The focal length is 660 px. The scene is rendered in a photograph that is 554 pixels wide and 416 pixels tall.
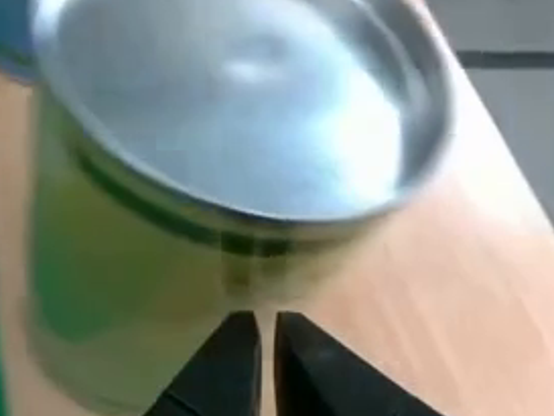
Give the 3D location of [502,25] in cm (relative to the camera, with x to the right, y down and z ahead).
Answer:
(67.2, -54.9, 208.8)

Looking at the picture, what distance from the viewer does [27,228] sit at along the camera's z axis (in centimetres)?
17.0

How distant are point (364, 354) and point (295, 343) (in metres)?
0.108

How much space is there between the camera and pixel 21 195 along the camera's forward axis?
0.593ft

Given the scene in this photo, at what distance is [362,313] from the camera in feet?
0.662

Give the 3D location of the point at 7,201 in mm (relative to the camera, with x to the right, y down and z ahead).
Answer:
(-76, -2, 178)

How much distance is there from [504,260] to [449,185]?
3.3 cm

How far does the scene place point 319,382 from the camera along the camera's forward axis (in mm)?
79

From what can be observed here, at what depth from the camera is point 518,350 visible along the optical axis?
0.705 ft

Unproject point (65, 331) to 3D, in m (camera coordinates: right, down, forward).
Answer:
(-0.052, 0.030, 0.155)

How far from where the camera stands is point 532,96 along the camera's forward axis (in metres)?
1.940

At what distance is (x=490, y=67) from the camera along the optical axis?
1947 mm

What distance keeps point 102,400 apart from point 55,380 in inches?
0.49

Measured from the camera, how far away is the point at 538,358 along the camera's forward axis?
21.5 centimetres

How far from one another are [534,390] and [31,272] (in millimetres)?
154

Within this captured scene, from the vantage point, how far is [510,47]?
203.1 cm
